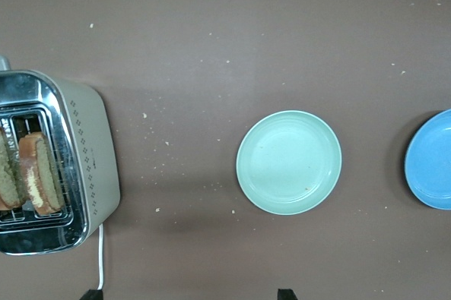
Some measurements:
Q1. From the camera's view, which way would the toaster have to be slid to move it away from the gripper, right or left?
A1. Left.

Q2. Pushing the toaster rightward: does that bring it nearer the image centre?
A2. Yes.

